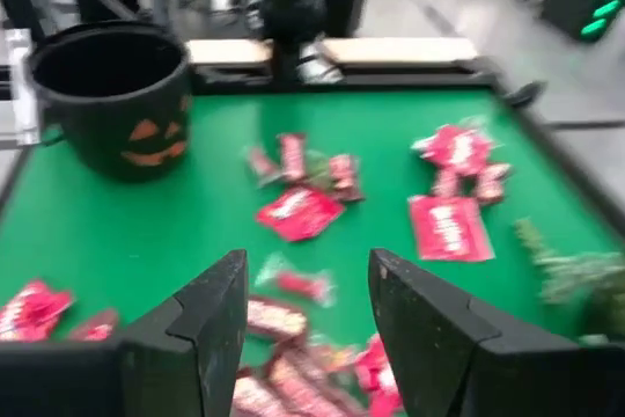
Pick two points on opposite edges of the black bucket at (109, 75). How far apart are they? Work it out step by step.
Real size ≈ 19.4 cm
Opposite edges: (109, 22), (109, 176)
Size in the image = 176 − 22 = 154 px
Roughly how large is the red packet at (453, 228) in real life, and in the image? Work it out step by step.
Real size ≈ 8.2 cm
Opposite edges: (414, 228), (484, 228)
Size in the image = 484 − 414 = 70 px
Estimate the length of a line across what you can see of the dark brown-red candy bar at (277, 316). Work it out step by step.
Real size ≈ 3.2 cm
Opposite edges: (272, 338), (281, 302)
Size in the image = √((281 − 272)² + (338 − 302)²) = 37 px
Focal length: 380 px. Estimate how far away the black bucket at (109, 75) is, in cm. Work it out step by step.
Distance = focal length × real size / size in the image = 380 × 19.4 / 154 = 47.9 cm
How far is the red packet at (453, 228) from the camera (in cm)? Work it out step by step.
Distance = focal length × real size / size in the image = 380 × 8.2 / 70 = 44.5 cm
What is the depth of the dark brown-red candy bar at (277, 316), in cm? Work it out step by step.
Distance = focal length × real size / size in the image = 380 × 3.2 / 37 = 32.9 cm
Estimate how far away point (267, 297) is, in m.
0.365
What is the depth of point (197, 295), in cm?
7.5
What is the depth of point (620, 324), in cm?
30.5
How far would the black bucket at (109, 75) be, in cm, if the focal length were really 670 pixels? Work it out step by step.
Distance = focal length × real size / size in the image = 670 × 19.4 / 154 = 84.4 cm
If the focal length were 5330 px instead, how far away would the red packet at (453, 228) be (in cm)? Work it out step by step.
Distance = focal length × real size / size in the image = 5330 × 8.2 / 70 = 624.4 cm
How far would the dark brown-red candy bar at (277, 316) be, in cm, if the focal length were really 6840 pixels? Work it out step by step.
Distance = focal length × real size / size in the image = 6840 × 3.2 / 37 = 591.6 cm
